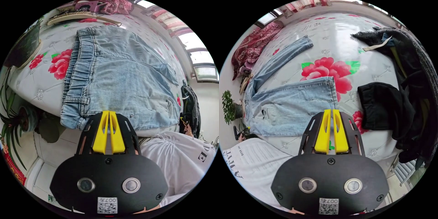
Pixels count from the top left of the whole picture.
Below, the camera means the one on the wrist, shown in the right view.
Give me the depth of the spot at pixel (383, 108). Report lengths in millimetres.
164 millimetres
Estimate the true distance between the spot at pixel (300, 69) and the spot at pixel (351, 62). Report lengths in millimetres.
199 millimetres
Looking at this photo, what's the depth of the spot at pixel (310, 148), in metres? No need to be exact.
0.06 metres
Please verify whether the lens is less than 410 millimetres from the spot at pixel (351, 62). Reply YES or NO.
YES
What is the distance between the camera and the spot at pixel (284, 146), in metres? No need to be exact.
0.23 metres
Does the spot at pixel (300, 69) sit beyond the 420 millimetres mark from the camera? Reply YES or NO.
NO
